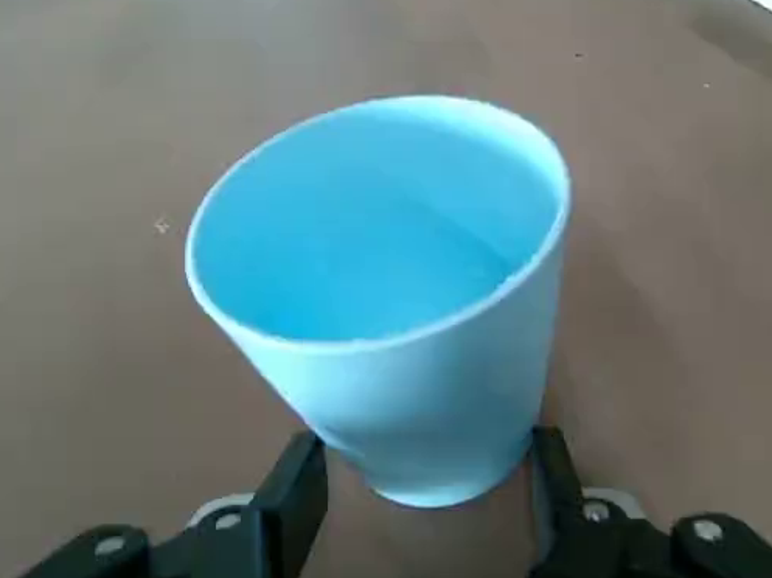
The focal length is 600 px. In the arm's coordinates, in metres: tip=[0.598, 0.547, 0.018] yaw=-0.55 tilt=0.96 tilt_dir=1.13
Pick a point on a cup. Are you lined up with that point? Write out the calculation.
Cup: pixel (389, 286)
Where the gripper would land if it went straight down: (442, 472)
Error right in the picture ~ -0.005 m
Error up in the picture ~ 0.026 m
Picture right, in the arm's axes = (cos(yaw), sin(yaw)) = (cos(-0.55), sin(-0.55)) = (0.853, -0.523)
Picture up, in the arm's axes = (-sin(yaw), cos(yaw)) = (0.523, 0.853)
Move = error right * picture right + error up * picture up = -0.005 * (0.853, -0.523) + 0.026 * (0.523, 0.853) = (0.009, 0.025) m
New position = tip + move = (0.598, 0.547) + (0.009, 0.025) = (0.607, 0.572) m
Distance to move = sqrt(0.009**2 + 0.025**2) = 0.027 m
Lined up (within 0.02 m)? 0.027 >= 0.02, so no
